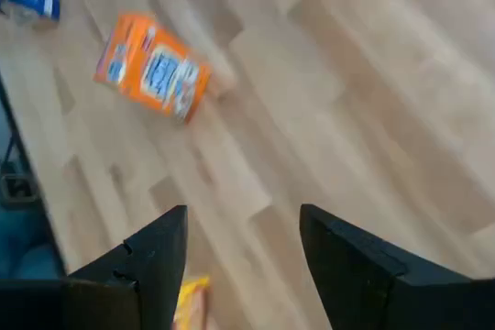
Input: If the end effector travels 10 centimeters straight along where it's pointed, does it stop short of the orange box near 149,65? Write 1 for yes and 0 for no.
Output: 1
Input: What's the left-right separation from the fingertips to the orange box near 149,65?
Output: left 7.9 centimeters
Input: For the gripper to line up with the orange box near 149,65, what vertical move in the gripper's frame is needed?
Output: up 4.5 centimeters
